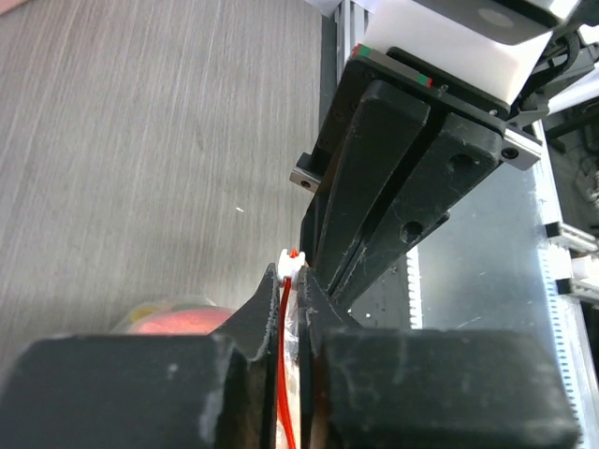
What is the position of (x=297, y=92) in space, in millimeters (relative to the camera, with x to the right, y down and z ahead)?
(-4, -175, 479)

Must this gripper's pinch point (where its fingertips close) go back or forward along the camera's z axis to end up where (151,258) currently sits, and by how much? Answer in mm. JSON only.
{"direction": "forward", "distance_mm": 178}

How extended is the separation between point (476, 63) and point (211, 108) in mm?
330

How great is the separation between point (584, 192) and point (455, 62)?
12.707ft

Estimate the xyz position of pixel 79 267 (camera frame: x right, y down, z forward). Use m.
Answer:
(-0.180, 0.033, 0.296)

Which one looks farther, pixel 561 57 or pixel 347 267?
pixel 561 57

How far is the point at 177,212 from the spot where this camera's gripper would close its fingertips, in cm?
23.5

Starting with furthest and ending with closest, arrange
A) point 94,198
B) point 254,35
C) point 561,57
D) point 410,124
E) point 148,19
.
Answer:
point 254,35
point 148,19
point 94,198
point 561,57
point 410,124

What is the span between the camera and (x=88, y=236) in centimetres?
30.6

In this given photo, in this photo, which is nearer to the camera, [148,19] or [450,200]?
[450,200]

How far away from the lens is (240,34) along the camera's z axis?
45.4cm

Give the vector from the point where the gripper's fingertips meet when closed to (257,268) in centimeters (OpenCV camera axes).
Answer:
(-4.1, 2.6, 23.1)

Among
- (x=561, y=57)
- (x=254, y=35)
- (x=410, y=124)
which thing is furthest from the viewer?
(x=254, y=35)

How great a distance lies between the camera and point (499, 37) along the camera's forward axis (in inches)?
4.48

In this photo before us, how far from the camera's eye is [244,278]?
37.0 centimetres

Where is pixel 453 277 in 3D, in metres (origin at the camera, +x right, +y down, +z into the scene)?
(0.227, 0.076, 0.543)

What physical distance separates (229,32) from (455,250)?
44.1 centimetres

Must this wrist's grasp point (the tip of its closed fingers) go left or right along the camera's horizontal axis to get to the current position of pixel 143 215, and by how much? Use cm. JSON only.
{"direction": "left", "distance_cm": 14.0}

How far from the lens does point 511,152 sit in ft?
0.45

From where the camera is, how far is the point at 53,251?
0.29 m

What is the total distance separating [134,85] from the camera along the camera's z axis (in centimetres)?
36.3

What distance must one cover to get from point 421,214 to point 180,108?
1.056 ft

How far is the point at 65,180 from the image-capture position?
308 mm

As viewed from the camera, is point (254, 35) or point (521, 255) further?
point (521, 255)

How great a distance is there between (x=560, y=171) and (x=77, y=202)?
3.59m

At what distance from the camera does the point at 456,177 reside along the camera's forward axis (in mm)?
127

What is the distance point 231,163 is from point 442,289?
0.34m
